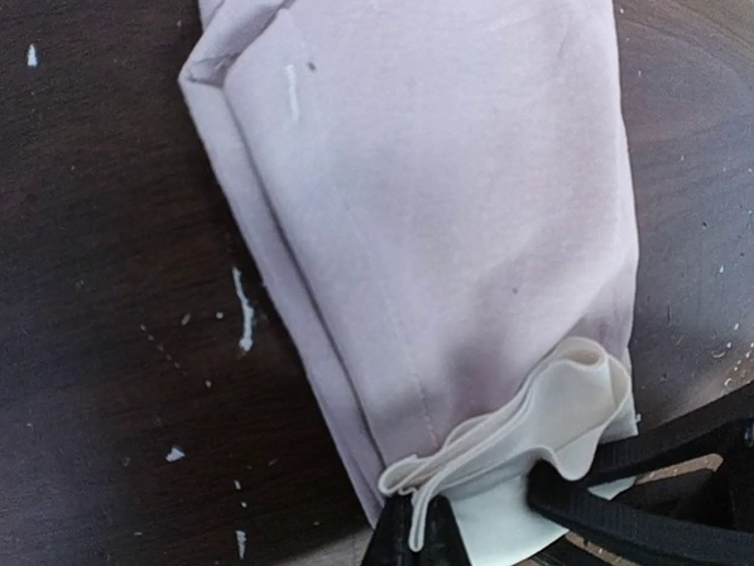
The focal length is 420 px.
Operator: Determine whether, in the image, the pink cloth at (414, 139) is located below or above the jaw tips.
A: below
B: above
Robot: B
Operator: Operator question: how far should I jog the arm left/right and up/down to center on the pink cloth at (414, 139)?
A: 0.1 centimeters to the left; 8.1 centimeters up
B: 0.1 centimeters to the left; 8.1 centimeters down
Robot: A
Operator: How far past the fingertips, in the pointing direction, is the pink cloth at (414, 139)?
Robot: 1.8 centimeters
